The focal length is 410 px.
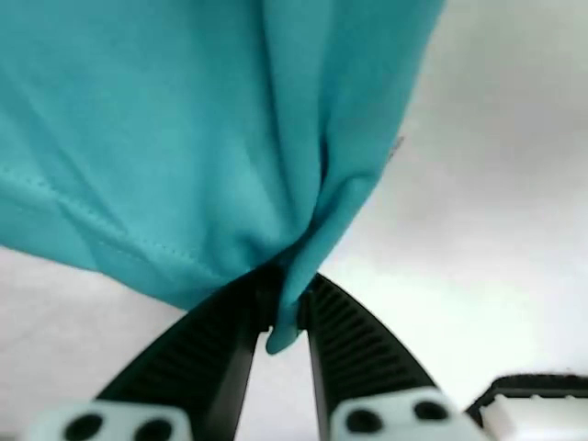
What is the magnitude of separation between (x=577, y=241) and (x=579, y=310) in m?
0.029

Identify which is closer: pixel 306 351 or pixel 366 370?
pixel 366 370

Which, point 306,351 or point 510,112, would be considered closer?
point 510,112

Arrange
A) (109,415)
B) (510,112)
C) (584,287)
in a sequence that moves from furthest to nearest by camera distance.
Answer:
(584,287), (510,112), (109,415)

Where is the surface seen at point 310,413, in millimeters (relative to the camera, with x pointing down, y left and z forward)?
(67, -5, 144)

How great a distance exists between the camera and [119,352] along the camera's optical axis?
0.122 metres

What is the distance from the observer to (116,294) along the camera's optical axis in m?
0.111

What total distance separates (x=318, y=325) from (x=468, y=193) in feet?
0.163

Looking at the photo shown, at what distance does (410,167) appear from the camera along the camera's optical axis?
0.324 feet

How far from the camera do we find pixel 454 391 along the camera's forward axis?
14.4cm

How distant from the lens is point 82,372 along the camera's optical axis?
125 millimetres

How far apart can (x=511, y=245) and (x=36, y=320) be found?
13.1 cm

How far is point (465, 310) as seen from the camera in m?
0.125

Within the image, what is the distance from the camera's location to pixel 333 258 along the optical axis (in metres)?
0.111

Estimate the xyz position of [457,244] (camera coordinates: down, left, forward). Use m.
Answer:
(0.007, -0.044, 0.112)

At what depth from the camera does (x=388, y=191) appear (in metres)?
0.102

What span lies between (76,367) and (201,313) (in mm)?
49

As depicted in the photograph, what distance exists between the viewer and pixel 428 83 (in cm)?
8.9

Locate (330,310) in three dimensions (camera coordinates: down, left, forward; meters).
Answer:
(0.023, -0.009, 0.106)

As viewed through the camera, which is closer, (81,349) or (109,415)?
(109,415)

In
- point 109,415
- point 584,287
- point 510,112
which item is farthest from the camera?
point 584,287

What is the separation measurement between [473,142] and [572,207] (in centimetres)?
3.6

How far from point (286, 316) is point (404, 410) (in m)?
0.051
